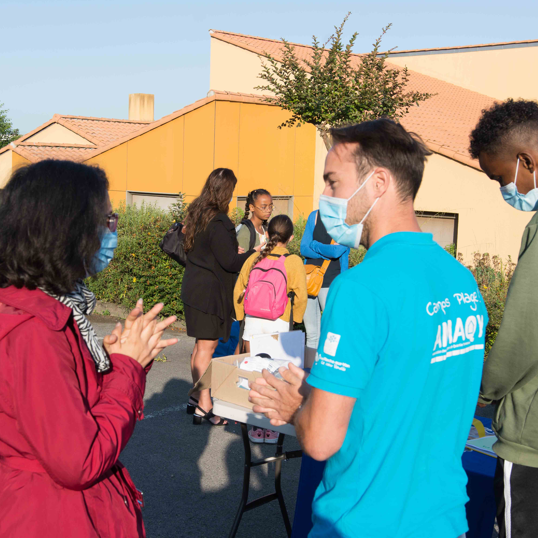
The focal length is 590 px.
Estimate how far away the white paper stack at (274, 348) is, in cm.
335.9
